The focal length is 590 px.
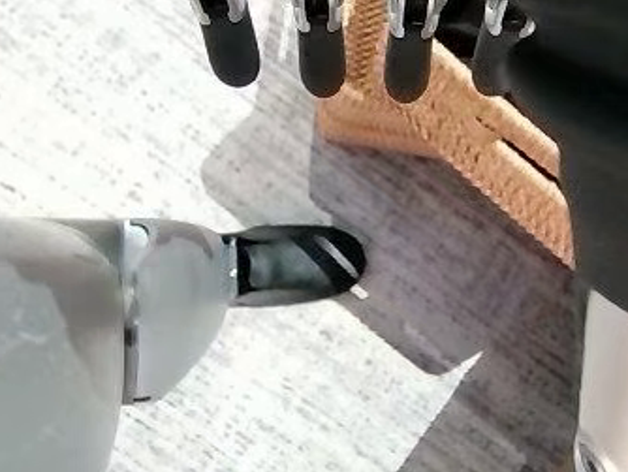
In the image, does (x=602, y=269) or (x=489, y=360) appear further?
(x=489, y=360)

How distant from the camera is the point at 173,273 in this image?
23.1 centimetres

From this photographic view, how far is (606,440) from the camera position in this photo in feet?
0.244

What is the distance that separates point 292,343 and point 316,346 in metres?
0.022

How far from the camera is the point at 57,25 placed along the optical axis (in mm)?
526

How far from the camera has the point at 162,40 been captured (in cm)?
53.2

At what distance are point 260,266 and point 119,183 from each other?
0.149 metres

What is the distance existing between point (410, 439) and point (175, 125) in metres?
0.349

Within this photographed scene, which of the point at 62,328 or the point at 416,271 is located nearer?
the point at 62,328

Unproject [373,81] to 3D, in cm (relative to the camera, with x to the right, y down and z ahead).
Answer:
(4.1, -10.7, 39.9)

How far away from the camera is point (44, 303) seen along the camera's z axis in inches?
5.79

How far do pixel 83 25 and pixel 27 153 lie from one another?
0.124m

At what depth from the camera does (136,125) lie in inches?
20.68

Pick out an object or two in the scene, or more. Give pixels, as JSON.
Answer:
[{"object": "basket", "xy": [463, 130]}]

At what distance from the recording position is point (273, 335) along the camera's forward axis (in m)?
0.523

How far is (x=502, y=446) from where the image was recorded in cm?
52.7

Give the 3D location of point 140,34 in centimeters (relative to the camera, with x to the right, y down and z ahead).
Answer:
(-15.6, -18.2, 53.1)
